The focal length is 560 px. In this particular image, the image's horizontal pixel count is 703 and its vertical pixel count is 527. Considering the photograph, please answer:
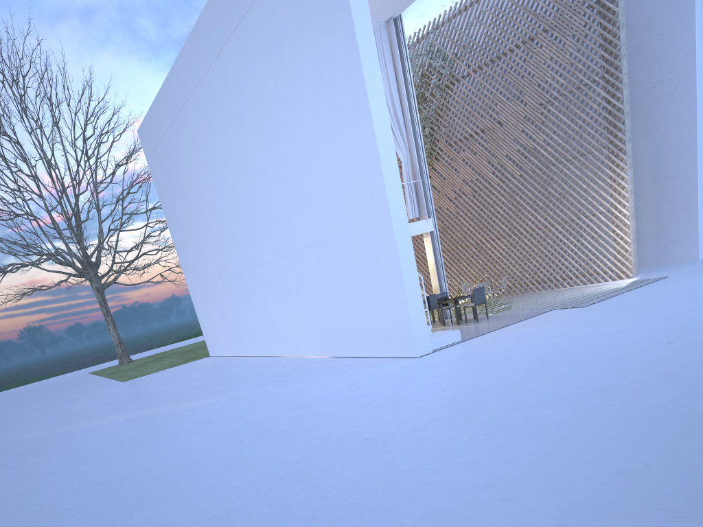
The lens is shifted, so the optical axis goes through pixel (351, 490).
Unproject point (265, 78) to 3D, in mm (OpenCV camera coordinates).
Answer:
(-979, -4685, 6421)

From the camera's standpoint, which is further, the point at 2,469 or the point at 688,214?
the point at 688,214

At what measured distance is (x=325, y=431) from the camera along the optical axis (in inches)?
160

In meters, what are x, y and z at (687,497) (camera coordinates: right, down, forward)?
(1.20, 0.03, 2.02)

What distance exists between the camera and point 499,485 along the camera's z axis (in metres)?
2.50

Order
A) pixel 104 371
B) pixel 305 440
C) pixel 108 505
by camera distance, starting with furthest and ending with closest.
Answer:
pixel 104 371 > pixel 305 440 > pixel 108 505

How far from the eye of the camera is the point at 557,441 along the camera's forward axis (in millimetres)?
2823

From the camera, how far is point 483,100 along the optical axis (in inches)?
334

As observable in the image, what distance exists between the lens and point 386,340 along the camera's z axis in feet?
20.8

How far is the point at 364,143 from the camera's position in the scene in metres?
5.40

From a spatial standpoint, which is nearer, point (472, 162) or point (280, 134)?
point (280, 134)

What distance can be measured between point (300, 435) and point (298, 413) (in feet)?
2.47

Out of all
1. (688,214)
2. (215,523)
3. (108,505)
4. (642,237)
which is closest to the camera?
(215,523)

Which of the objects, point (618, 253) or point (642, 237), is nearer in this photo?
point (618, 253)

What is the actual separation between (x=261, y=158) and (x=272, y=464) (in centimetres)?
545

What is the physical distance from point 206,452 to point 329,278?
353 centimetres

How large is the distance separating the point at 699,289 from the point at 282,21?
5.06 metres

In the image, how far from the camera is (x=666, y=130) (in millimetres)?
7635

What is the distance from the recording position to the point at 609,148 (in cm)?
742

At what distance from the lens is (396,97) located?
737 centimetres

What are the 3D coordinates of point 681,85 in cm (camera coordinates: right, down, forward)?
(426, -523, 730)

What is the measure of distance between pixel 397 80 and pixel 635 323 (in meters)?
4.92

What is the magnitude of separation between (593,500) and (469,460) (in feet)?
2.62
